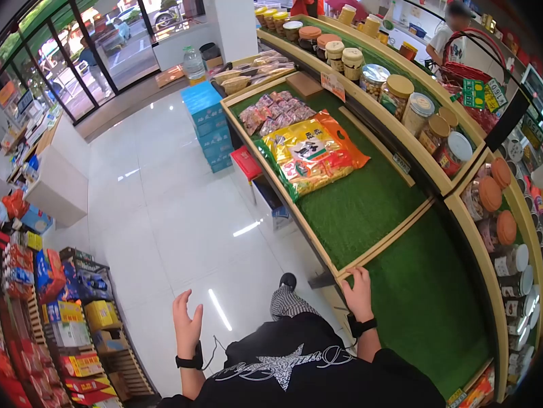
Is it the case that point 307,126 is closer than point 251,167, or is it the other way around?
point 307,126

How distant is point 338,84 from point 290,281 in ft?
3.856

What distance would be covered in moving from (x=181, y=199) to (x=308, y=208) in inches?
46.60

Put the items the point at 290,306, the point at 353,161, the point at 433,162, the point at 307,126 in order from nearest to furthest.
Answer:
the point at 433,162 → the point at 290,306 → the point at 353,161 → the point at 307,126

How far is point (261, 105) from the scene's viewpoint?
109.5 cm

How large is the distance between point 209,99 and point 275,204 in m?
0.800

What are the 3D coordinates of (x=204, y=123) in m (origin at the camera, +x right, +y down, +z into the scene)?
(-0.441, -0.538, 1.267)

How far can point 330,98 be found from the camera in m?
1.088

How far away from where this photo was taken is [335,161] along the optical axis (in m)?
0.920

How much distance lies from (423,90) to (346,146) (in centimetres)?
47.8

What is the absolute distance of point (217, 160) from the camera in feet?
5.306

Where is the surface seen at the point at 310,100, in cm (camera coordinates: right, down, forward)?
(23.8, -60.3, 110.7)

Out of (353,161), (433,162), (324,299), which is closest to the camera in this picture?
(433,162)

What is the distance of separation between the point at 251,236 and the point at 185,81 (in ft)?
8.923

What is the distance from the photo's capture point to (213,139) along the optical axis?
139.9cm

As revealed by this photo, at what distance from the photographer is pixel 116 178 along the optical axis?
1626 mm

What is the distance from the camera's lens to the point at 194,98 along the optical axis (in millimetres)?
1215

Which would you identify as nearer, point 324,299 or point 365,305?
point 365,305

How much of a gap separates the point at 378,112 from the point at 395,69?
0.323m

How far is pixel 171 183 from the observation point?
1695 millimetres

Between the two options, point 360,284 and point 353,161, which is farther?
point 353,161

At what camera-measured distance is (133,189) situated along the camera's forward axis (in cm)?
164.5

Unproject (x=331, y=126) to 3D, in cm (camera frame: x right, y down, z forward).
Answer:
(31.1, -39.4, 99.2)
